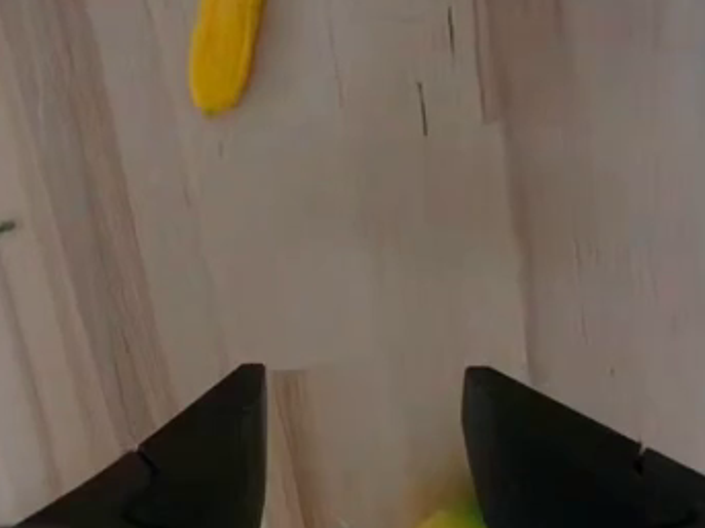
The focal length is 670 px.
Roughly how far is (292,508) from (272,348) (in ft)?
0.19

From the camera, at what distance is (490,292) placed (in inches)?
8.01

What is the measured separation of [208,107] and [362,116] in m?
0.04

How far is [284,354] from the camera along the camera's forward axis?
0.21 meters

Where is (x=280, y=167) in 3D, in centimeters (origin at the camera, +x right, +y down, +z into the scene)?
(-2.2, -2.9, 19.9)

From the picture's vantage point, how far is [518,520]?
0.281 ft

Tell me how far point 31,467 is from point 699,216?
0.23 meters

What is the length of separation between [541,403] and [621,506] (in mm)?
27

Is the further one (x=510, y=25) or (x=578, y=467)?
(x=510, y=25)

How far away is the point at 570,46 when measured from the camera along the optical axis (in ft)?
0.61

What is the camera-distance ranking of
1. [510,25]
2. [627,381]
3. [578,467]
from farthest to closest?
[627,381], [510,25], [578,467]

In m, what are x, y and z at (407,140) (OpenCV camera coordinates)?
(0.016, -0.035, 0.195)

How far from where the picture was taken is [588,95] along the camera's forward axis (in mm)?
189

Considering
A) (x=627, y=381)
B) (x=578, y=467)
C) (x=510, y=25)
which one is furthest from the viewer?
(x=627, y=381)

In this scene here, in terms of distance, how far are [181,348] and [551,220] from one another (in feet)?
0.40

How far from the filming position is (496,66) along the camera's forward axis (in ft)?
0.62

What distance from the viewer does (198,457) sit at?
71 millimetres

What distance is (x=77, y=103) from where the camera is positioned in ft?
0.65

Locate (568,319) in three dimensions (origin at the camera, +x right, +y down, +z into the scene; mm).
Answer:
(64, 17, 204)

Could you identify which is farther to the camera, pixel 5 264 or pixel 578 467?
pixel 5 264

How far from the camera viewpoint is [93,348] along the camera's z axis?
0.711 feet

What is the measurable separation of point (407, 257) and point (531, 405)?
115 mm
